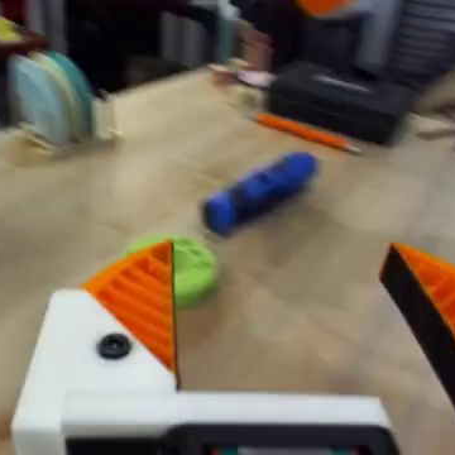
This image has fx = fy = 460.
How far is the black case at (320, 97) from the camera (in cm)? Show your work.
Physical span ≈ 22.1 cm
Endpoints: (271, 85), (403, 118)
Span in the image = sqrt((403 - 271)^2 + (118 - 85)^2) = 136 px
Depth = focal length * physical span / span in the image = 460 * 22.1 / 136 = 74.8 cm
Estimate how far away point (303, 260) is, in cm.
48.4
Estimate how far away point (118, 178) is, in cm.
59.5
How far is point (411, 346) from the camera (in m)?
0.40
